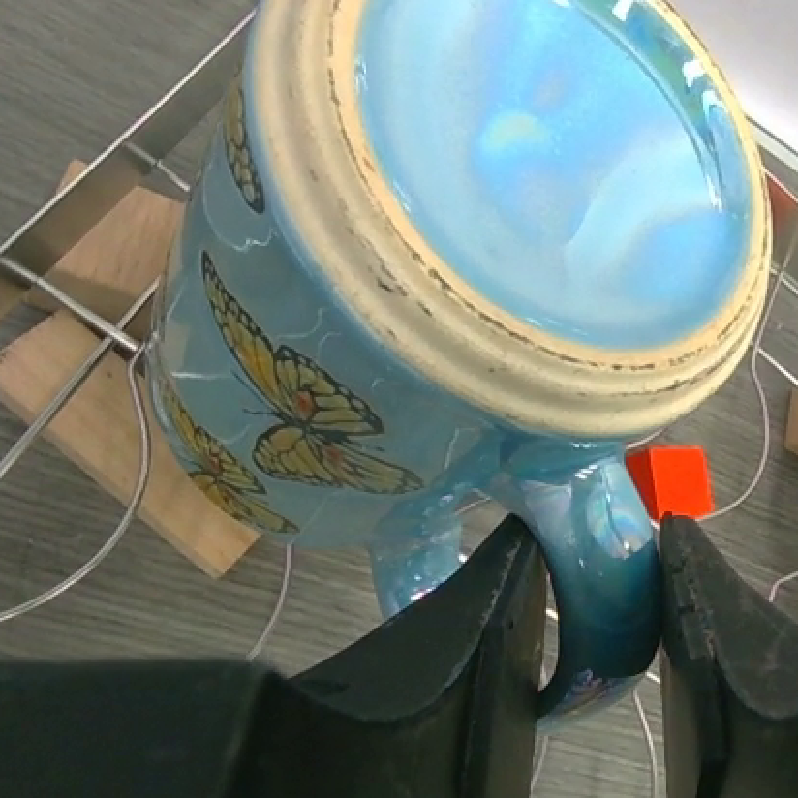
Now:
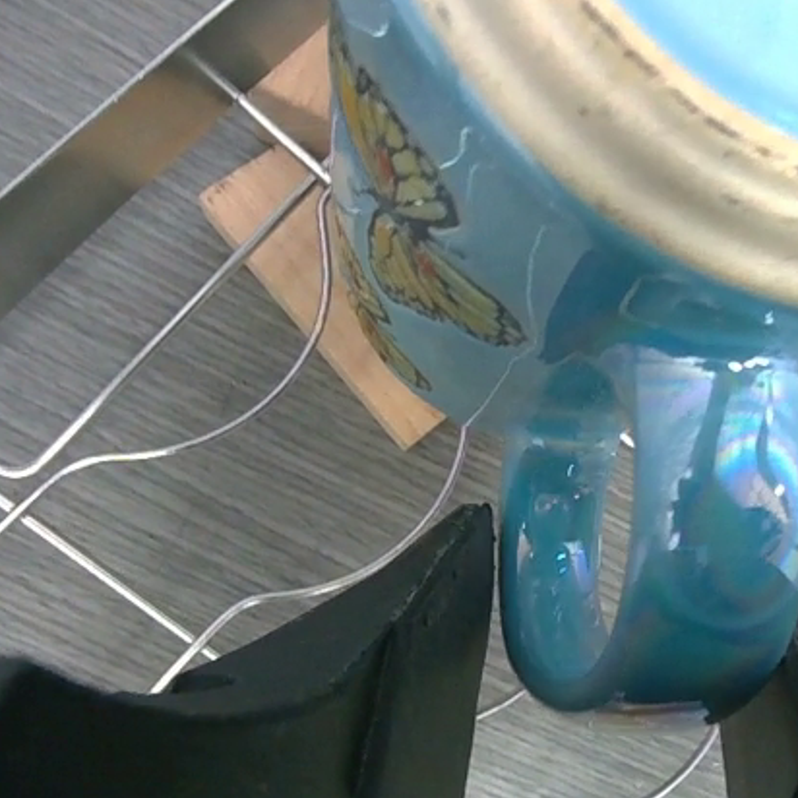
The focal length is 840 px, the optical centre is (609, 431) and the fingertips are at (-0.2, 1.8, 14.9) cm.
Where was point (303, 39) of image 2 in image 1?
[88, 229]
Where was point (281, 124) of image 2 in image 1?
[74, 296]
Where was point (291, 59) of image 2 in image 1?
[78, 243]
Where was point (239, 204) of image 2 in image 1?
[22, 370]
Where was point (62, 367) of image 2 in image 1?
out of view
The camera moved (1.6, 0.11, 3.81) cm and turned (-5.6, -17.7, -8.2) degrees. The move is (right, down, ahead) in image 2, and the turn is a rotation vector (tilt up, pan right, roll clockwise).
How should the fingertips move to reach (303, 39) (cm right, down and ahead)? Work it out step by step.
Match in image 1: (88, 229)
Lens distortion: small
Without the rotation = (88, 229) rotated by (5.6, 17.7, 8.2) degrees = (422, 121)
Parallax in x = 422 − 303 = 119 px
Pixels from centre = 422 − 609 = -187 px
Depth = (focal length × move right − pixels from centre × move ahead) ÷ parallax = (840 × 1.6 − (-187) × 3.81) ÷ 119 = (1344 − (-712.47)) ÷ 119 = 2056.47 ÷ 119 = 17.3 cm
Right of the camera = (x − centre x) × depth ÷ focal length = (303 − 609) × 17.3 ÷ 840 = -6.3 cm
Down from the camera = (y − centre y) × depth ÷ focal length = (39 − 431) × 17.3 ÷ 840 = -8.1 cm
Offset = (right, down, depth) − fingertips = (-6.3, -8.1, 17.3) − (-0.2, 1.8, 14.9) = (-6.1, -9.9, 2.4) cm
If I closed now, would that point be between the fingertips? no
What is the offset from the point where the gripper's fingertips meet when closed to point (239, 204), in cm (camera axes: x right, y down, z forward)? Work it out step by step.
Match in image 1: (22, 370)
Lens distortion: small
Without the rotation = (22, 370) rotated by (5.6, 17.7, 8.2) degrees = (360, 245)
Parallax in x = 360 − 239 = 121 px
Pixels from centre = 360 − 609 = -249 px
Depth = (focal length × move right − pixels from centre × move ahead) ÷ parallax = (840 × 1.6 − (-249) × 3.81) ÷ 121 = (1344 − (-948.69)) ÷ 121 = 2292.69 ÷ 121 = 18.9 cm
Right of the camera = (x − centre x) × depth ÷ focal length = (239 − 609) × 18.9 ÷ 840 = -8.3 cm
Down from the camera = (y − centre y) × depth ÷ focal length = (204 − 431) × 18.9 ÷ 840 = -5.1 cm
Offset = (right, down, depth) − fingertips = (-8.3, -5.1, 18.9) − (-0.2, 1.8, 14.9) = (-8.1, -6.9, 4.0) cm
If I closed now, would that point be between the fingertips? no
